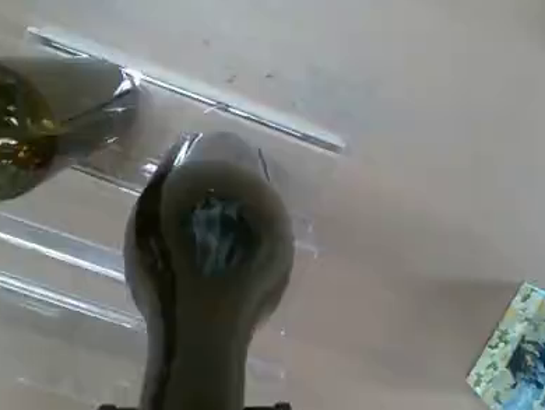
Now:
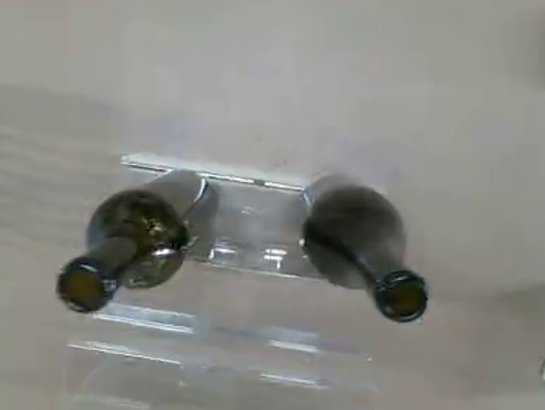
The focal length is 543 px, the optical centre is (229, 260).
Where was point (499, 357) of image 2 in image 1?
[427, 351]
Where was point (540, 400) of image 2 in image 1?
[460, 407]
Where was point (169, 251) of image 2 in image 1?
[23, 155]
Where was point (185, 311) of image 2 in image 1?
[84, 235]
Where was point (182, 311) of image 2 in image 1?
[80, 234]
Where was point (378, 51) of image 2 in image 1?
out of view
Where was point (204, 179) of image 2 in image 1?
[130, 79]
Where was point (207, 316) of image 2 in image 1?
[109, 246]
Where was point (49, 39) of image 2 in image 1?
out of view
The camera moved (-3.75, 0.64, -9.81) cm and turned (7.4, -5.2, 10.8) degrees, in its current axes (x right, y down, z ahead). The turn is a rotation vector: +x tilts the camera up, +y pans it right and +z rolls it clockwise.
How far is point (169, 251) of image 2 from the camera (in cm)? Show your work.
In image 1: (23, 155)
Lens distortion: small
Without the rotation = (23, 155) rotated by (-7.4, 5.2, -10.8) degrees = (71, 262)
Disparity in x = 71 - 169 = -98 px
Pixels from centre = 71 - 229 = -158 px
Depth = (focal length * move right - pixels from centre * move ahead) / disparity = (543 * (-3.75) - (-158) * (-9.81)) / (-98) = (-2036.25 - 1549.98) / (-98) = -3586.23 / (-98) = 36.6 cm
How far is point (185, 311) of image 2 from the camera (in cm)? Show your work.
In image 1: (84, 235)
Lens distortion: small
Without the rotation = (84, 235) rotated by (-7.4, 5.2, -10.8) degrees = (139, 327)
Disparity in x = 139 - 185 = -46 px
Pixels from centre = 139 - 229 = -90 px
Depth = (focal length * move right - pixels from centre * move ahead) / disparity = (543 * (-3.75) - (-90) * (-9.81)) / (-46) = (-2036.25 - 882.9) / (-46) = -2919.15 / (-46) = 63.5 cm
